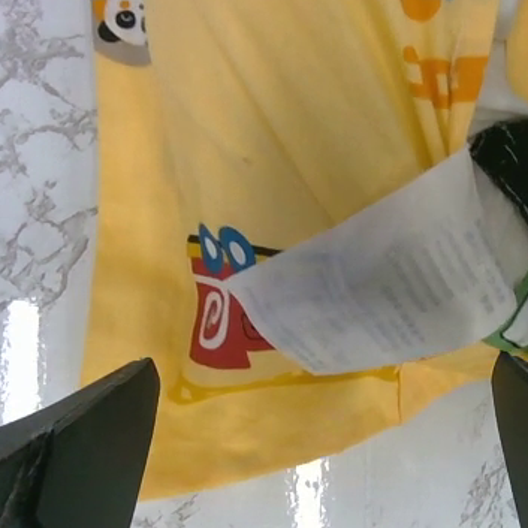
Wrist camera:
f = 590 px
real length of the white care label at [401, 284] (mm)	68
